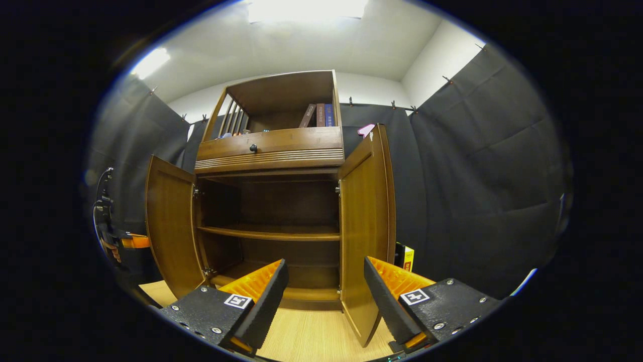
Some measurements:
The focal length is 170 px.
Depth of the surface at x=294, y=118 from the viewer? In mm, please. About 979 millimetres.
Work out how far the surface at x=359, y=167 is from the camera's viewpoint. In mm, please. About 307 millimetres.
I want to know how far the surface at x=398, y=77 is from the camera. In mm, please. About 1909 millimetres.
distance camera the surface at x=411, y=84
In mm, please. About 1703 millimetres.
